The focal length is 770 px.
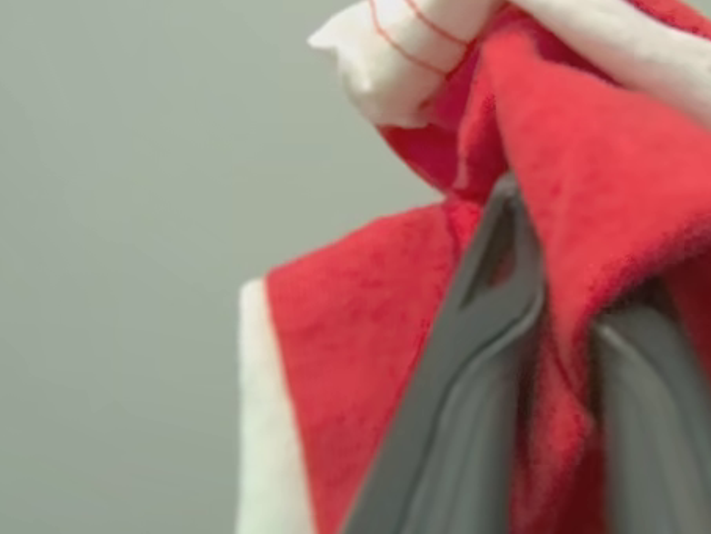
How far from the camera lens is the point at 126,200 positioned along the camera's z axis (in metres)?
0.516

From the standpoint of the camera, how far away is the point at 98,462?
0.533 m

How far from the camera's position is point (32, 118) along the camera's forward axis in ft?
1.594

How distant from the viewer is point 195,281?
54.2 cm

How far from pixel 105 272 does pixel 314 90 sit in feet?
0.588

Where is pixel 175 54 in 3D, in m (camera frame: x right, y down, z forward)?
(-0.114, -0.138, 0.514)

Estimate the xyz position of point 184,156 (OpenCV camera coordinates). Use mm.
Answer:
(-108, -73, 526)

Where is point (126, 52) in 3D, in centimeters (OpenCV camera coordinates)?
(-14.0, -13.5, 50.2)

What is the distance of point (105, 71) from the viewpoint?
1.635ft

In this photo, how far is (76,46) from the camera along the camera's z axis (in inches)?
19.28

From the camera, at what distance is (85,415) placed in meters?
0.527

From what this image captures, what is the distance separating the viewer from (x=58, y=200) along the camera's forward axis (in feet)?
1.640

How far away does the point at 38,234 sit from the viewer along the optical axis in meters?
0.498

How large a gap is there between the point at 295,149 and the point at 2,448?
248 mm
